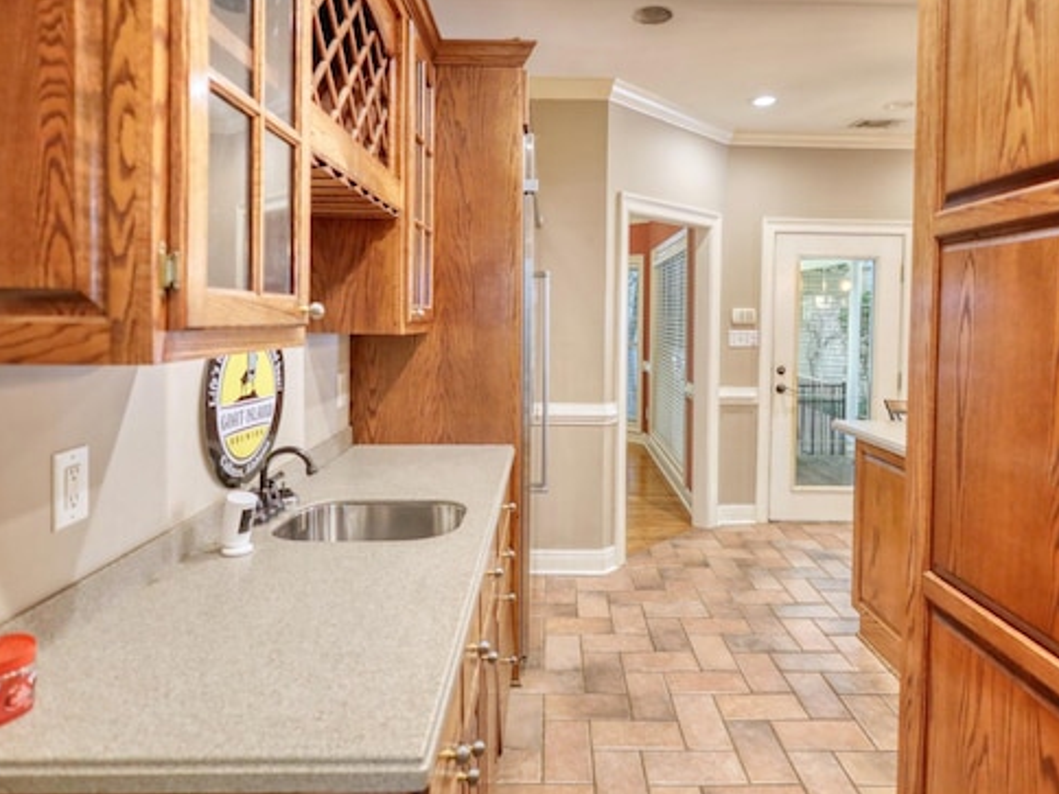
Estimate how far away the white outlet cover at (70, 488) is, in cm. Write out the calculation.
Edges: (71, 448), (70, 526)
Physical span ≈ 12.8 cm
Apparent span = sqrt((71 - 70)^2 + (526 - 448)^2) = 78 px
Focal length ≈ 680 px
Depth = focal length * physical span / apparent span = 680 * 12.8 / 78 = 111.6 cm
